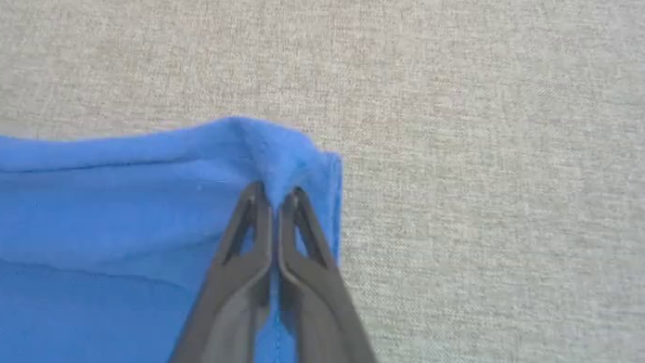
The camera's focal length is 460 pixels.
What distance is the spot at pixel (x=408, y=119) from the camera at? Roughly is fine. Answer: 173 millimetres
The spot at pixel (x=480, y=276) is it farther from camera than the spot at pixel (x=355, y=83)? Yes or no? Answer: No
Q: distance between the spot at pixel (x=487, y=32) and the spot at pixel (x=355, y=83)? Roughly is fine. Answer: 62 millimetres
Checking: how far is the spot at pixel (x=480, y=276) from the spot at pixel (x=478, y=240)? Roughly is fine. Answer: 11 millimetres
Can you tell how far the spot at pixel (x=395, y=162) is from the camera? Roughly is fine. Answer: 165 millimetres
